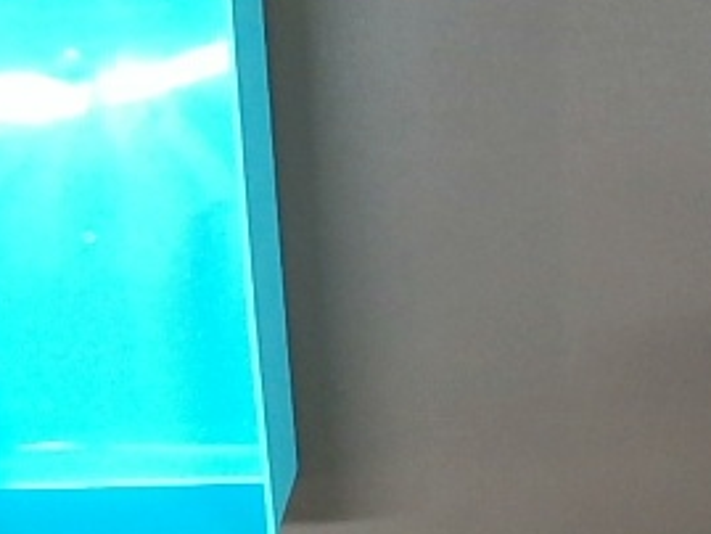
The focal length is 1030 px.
> At which pixel can you see the bin, and how far away, in meters? If it isn't there, say 'NOT_FOUND'.
6,231, 0.633 m
